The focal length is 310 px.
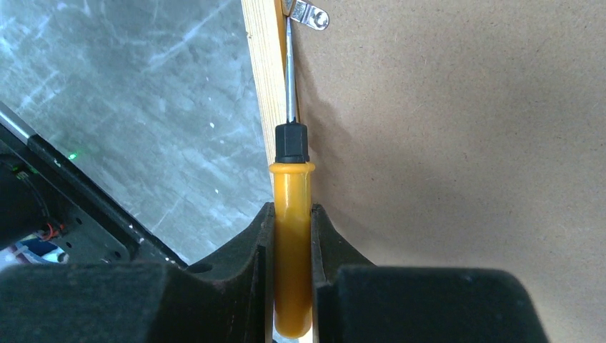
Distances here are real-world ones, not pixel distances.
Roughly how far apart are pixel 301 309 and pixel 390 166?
72 millimetres

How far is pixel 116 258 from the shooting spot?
25.1 centimetres

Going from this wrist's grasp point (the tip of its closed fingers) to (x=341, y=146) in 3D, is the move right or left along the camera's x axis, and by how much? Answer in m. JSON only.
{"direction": "right", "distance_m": 0.022}

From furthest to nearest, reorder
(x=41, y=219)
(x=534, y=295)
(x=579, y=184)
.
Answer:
1. (x=41, y=219)
2. (x=534, y=295)
3. (x=579, y=184)

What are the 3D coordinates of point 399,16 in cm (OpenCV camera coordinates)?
(3.4, -5.7, 11.6)

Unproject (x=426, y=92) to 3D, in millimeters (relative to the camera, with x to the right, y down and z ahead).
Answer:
(47, -31, 124)

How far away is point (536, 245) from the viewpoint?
0.445 ft

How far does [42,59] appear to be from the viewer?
198 millimetres

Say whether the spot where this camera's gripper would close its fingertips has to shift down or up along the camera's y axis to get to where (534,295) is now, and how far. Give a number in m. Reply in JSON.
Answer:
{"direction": "down", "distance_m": 0.041}

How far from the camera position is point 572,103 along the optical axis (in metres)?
0.110

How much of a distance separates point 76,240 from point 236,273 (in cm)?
27.0

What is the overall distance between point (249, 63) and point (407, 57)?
7.6 cm

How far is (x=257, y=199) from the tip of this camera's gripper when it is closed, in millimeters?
48

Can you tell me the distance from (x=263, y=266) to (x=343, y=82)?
87mm

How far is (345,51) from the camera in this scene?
0.420ft

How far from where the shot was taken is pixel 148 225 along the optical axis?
0.779 ft

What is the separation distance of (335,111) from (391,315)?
4.71 inches

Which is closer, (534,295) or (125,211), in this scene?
(534,295)

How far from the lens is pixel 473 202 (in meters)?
0.137

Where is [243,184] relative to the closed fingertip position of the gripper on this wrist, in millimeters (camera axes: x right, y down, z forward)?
(-34, -10, 40)

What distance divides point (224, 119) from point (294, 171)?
0.074 meters

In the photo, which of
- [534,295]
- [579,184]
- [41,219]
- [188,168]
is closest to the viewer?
[579,184]

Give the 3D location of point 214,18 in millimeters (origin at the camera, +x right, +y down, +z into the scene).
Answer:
(-46, -74, 150)

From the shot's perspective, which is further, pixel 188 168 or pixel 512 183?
pixel 188 168

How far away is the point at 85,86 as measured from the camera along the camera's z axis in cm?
19.6

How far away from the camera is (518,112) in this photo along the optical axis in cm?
11.6

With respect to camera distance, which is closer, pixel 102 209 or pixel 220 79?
pixel 220 79
